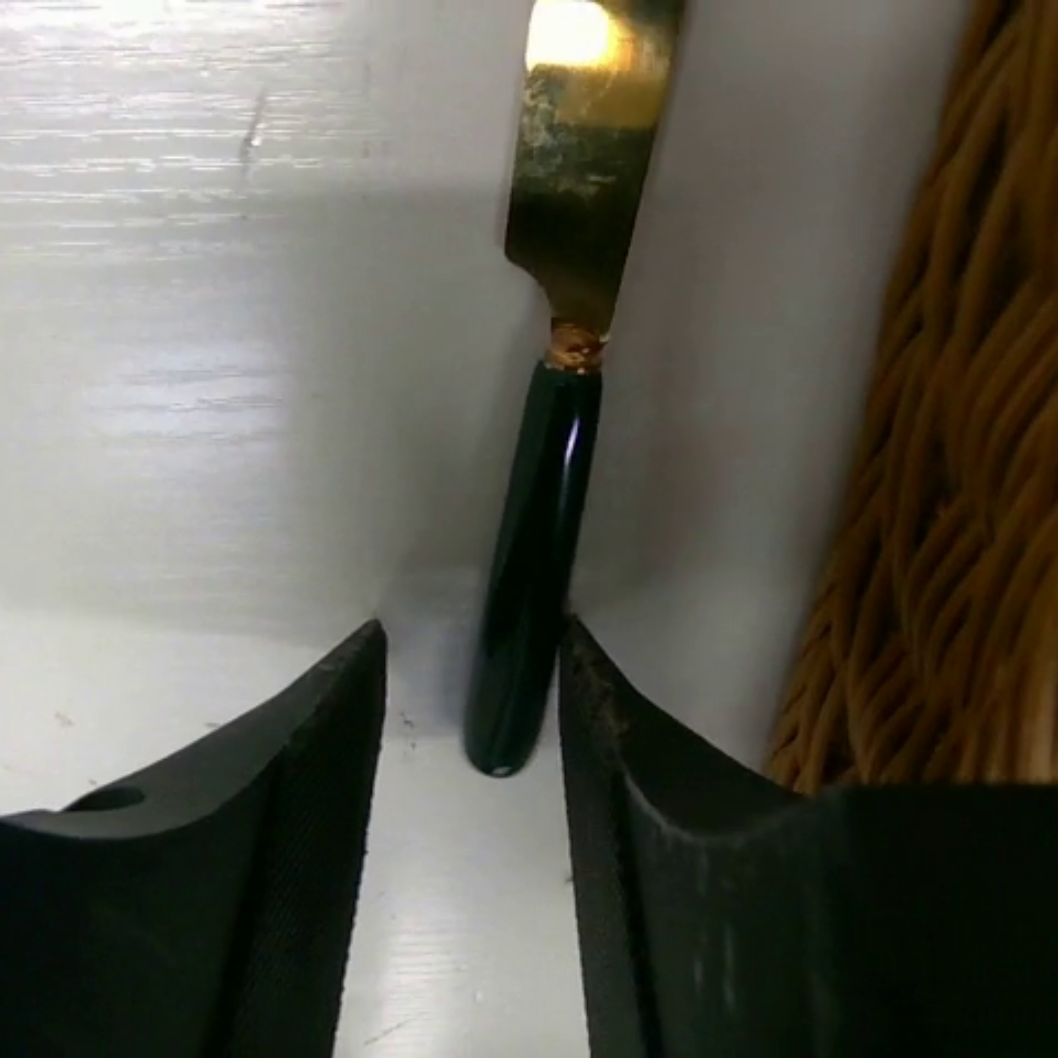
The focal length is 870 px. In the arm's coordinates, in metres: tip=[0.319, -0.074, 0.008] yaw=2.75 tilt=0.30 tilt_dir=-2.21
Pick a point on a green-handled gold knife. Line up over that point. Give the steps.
Green-handled gold knife: at (598, 54)
Spot straight below the gripper: (467, 633)
Offset right in the image ≈ 0.016 m
Offset up in the image ≈ 0.088 m
Image right, in the arm's axes = (cos(yaw), sin(yaw)) = (cos(2.75), sin(2.75)) = (-0.924, 0.382)
Image up, in the arm's axes = (-sin(yaw), cos(yaw)) = (-0.382, -0.924)
Move = offset right × image right + offset up × image up = 0.016 × (-0.924, 0.382) + 0.088 × (-0.382, -0.924) = (-0.048, -0.075) m
Target = tip + move = (0.319, -0.074) + (-0.048, -0.075) = (0.271, -0.149) m
Distance to move = √((-0.048)² + (-0.075)²) = 0.089 m
Lined up to begin with (within 0.02 m)? 0.089 ≥ 0.02, so no
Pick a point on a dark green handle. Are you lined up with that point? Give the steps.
Dark green handle: at (534, 552)
Spot straight below the gripper: (467, 633)
Offset right in the image ≈ 0.011 m
Offset up in the image ≈ 0.022 m
Image right, in the arm's axes = (cos(yaw), sin(yaw)) = (cos(2.75), sin(2.75)) = (-0.924, 0.382)
Image up, in the arm's axes = (-sin(yaw), cos(yaw)) = (-0.382, -0.924)
Move = offset right × image right + offset up × image up = 0.011 × (-0.924, 0.382) + 0.022 × (-0.382, -0.924) = (-0.019, -0.016) m
Target = tip + move = (0.319, -0.074) + (-0.019, -0.016) = (0.300, -0.090) m
Distance to move = √((-0.019)² + (-0.016)²) = 0.025 m
Lined up (within 0.02 m)? 0.025 ≥ 0.02, so no
